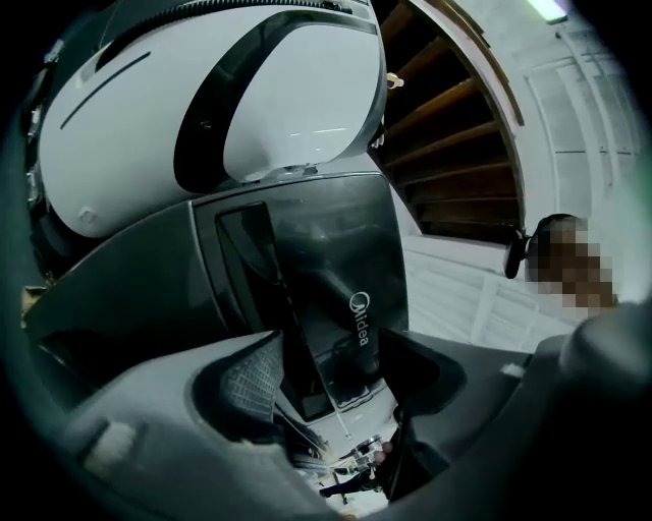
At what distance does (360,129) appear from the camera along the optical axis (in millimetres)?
286

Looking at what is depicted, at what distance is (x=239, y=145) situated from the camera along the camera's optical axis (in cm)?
22.4

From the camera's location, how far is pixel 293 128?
0.812 ft

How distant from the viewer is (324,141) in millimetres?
311

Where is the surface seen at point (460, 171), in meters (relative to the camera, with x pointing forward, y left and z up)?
(0.888, -1.050, 0.675)

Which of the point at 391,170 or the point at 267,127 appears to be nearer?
the point at 267,127

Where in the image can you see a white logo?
(356,299)

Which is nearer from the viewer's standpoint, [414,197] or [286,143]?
[286,143]

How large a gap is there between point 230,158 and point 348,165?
1507 mm

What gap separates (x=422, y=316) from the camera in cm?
241.5

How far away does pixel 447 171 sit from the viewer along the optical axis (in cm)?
98.5

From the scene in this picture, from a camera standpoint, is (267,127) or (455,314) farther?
(455,314)

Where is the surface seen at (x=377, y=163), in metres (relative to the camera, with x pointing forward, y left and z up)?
(1.520, -0.559, 1.051)

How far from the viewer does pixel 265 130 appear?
0.224 metres

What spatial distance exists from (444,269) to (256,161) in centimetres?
238.3

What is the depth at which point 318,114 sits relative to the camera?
0.238 meters

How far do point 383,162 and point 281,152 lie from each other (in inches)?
63.02

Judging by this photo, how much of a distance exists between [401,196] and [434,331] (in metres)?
2.248
